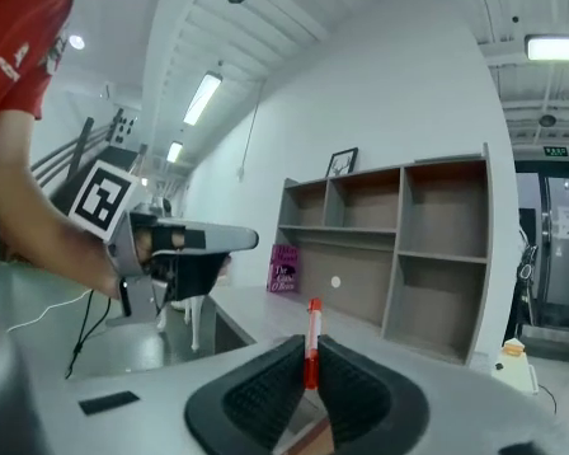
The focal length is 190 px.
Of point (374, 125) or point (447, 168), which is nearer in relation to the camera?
point (447, 168)

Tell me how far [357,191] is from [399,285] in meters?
0.442

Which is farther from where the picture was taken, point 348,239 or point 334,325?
point 348,239

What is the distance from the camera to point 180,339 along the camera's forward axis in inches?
41.00

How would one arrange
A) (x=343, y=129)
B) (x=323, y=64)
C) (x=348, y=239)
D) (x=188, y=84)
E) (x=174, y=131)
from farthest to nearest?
1. (x=174, y=131)
2. (x=188, y=84)
3. (x=323, y=64)
4. (x=343, y=129)
5. (x=348, y=239)

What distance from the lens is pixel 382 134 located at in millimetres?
737

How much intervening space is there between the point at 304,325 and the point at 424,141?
798 mm

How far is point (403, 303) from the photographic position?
0.546 meters

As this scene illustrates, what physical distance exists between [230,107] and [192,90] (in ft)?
1.973

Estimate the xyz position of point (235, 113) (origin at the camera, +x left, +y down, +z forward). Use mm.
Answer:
(740, -1661, 2603)

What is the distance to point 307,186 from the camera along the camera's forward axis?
2.973 feet

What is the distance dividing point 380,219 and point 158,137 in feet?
15.379

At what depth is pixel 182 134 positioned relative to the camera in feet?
11.340

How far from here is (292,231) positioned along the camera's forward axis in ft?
3.375

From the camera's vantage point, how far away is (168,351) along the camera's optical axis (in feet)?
2.940

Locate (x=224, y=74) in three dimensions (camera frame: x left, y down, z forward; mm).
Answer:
(780, -1874, 2007)

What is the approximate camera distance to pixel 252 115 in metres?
2.048
